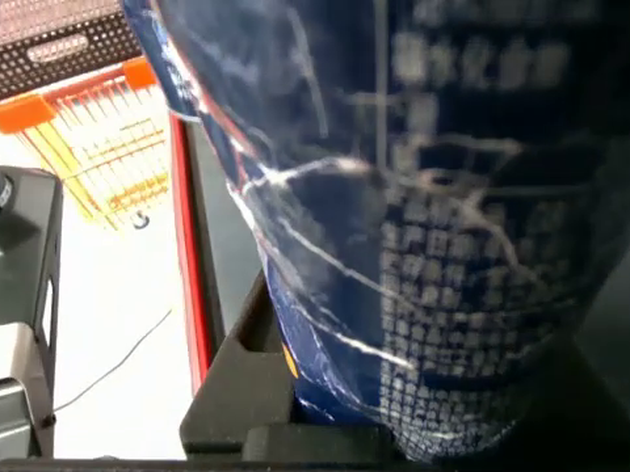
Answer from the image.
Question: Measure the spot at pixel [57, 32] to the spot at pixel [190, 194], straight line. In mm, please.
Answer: 477mm

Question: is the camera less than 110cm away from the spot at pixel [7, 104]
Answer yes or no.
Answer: yes

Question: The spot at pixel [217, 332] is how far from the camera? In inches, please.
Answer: 8in

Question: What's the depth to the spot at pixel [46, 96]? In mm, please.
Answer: 629mm

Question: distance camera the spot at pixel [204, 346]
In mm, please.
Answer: 202mm

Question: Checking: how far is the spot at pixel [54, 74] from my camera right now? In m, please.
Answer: 0.61m

